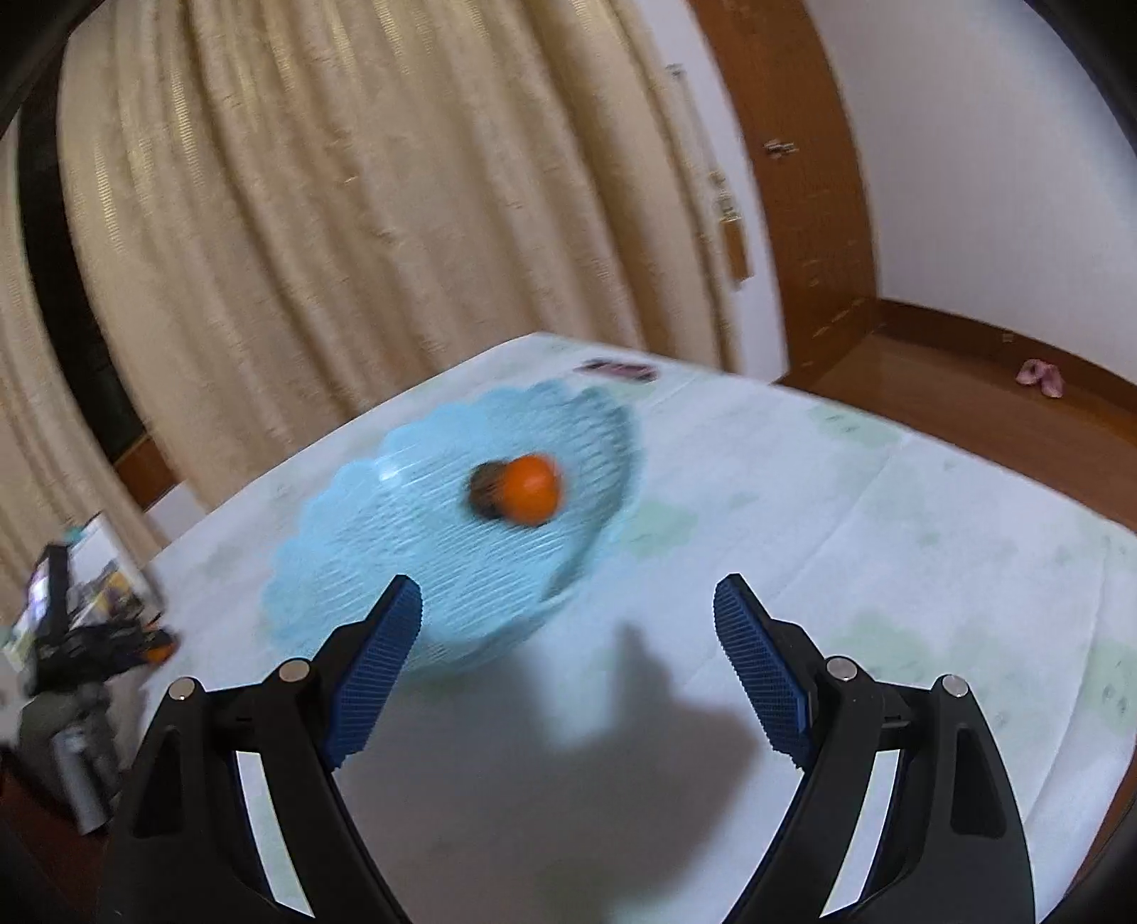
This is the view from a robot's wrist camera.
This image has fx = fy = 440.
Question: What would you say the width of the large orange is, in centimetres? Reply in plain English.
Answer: roughly 3.3 cm

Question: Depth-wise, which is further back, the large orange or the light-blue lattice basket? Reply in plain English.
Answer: The light-blue lattice basket sits farther back.

